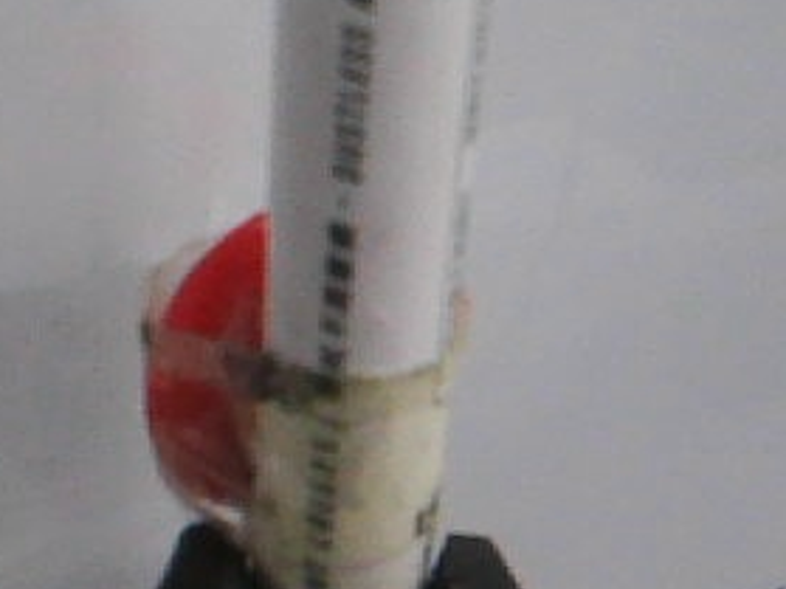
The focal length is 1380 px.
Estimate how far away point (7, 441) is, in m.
0.146
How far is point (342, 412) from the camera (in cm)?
10.0
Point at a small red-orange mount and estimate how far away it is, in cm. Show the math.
Location: (201, 410)
Endpoints: (193, 501), (214, 242)
Size in pixels = sqrt((214 - 193)**2 + (501 - 242)**2) = 260 px
Real size ~ 2.1 cm
Depth = focal length * real size / size in pixels = 1380 * 2.1 / 260 = 11.1 cm
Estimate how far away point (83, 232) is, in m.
0.140
